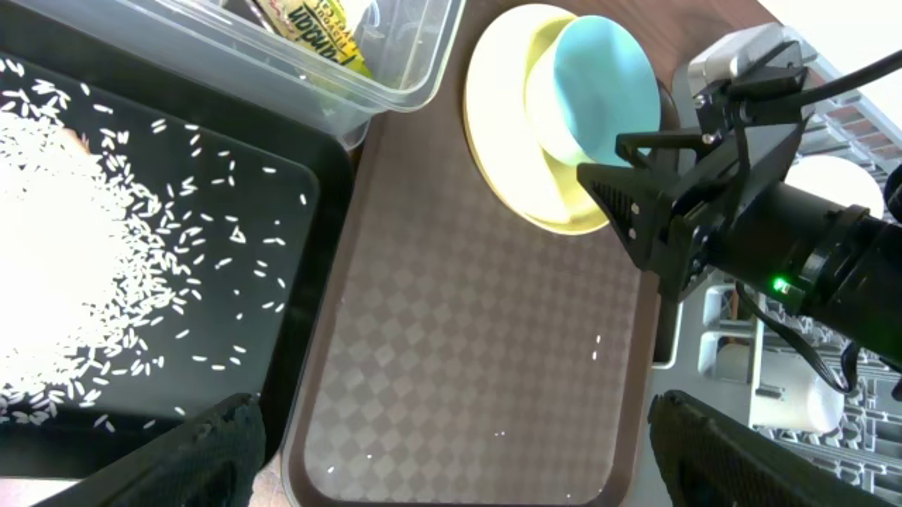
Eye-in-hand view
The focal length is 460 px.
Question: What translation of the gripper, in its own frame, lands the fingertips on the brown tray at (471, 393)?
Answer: 0.012 meters right; 0.166 meters down; 0.184 meters forward

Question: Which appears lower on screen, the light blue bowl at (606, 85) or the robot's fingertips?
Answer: the robot's fingertips

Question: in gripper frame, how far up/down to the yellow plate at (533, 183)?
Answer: 0.038 meters down

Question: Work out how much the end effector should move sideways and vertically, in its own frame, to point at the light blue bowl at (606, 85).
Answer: 0.124 meters right; 0.033 meters up

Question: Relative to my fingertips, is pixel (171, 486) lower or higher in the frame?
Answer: lower

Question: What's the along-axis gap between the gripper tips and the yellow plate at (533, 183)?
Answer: 0.284 meters

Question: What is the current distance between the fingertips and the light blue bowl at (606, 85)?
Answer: 0.352 meters

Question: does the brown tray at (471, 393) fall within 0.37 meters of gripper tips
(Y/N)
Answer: Y

